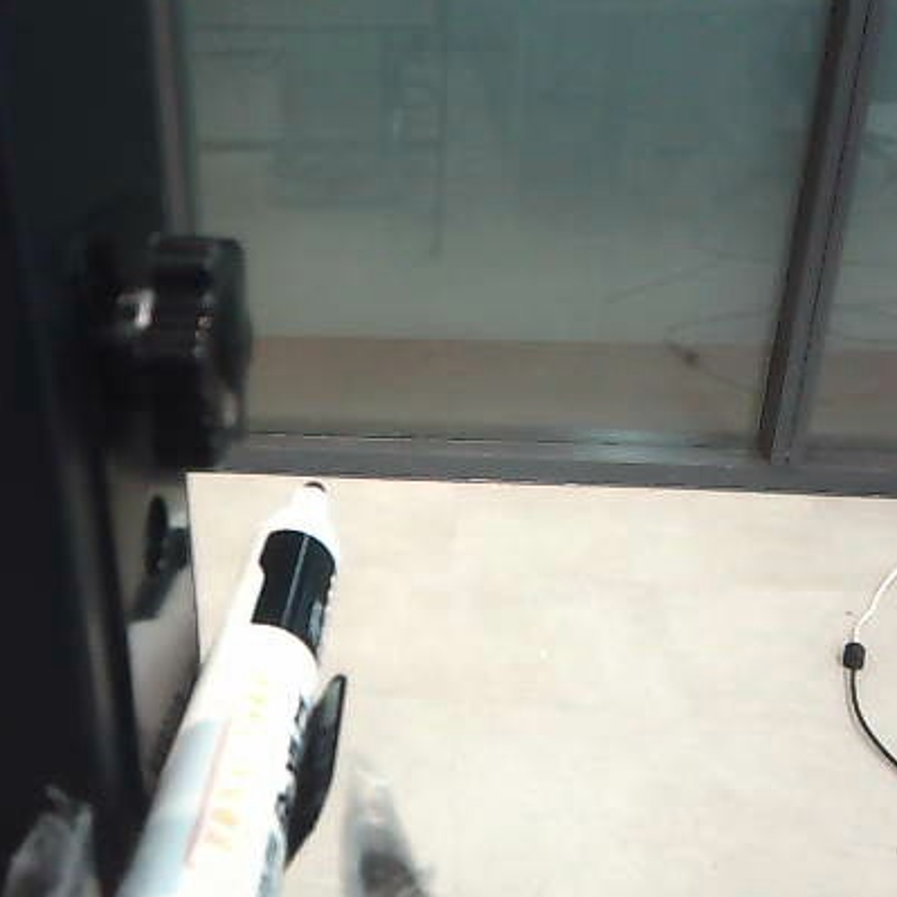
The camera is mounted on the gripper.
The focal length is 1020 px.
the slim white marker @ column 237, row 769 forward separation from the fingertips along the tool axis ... 0.011 metres
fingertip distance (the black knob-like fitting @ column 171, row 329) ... 0.046 metres
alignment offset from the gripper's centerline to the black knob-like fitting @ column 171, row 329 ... 0.004 metres to the left, 0.042 metres up
